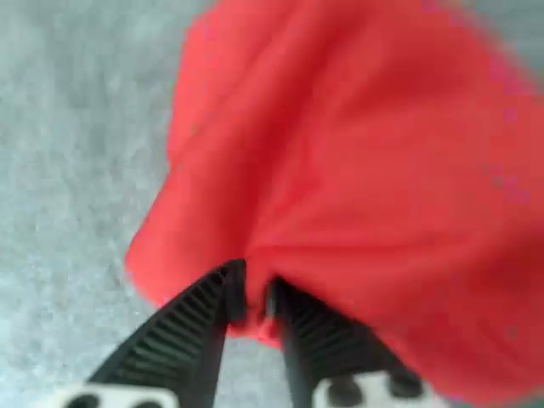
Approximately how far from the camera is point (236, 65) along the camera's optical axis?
0.146 metres

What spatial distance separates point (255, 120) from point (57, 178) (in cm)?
9.6

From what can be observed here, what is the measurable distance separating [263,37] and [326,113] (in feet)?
0.120

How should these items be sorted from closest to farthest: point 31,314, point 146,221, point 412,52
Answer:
point 412,52 → point 146,221 → point 31,314

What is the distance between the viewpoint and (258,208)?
0.509 ft

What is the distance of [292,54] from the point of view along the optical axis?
0.137 meters

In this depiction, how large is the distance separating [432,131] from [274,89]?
0.061m

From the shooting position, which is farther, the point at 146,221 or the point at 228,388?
the point at 228,388

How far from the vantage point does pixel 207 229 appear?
0.153 meters

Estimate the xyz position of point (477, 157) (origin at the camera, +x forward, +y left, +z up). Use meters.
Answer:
(0.142, -0.076, 0.018)

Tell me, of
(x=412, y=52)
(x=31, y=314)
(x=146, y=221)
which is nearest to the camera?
(x=412, y=52)

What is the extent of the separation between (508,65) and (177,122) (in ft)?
0.422

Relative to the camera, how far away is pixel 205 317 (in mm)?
103

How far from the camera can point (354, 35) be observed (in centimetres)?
13.8

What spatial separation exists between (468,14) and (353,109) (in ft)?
0.184

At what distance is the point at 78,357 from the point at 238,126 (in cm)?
14.7

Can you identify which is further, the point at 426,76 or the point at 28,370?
the point at 28,370

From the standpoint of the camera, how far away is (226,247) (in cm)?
15.6

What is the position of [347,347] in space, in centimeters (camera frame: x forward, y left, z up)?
(9.0, -1.8, -3.3)

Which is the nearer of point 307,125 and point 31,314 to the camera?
point 307,125

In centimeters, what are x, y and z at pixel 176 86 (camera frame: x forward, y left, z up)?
(15.8, 3.9, 4.9)

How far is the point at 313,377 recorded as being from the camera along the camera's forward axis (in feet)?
0.267

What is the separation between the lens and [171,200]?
0.152 meters
